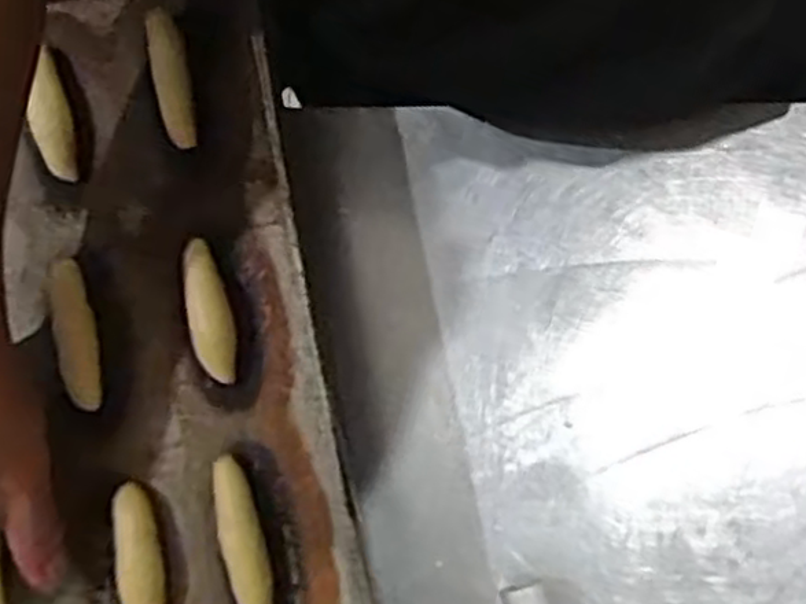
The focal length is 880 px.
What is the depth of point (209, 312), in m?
0.42
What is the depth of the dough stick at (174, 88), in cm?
44.8
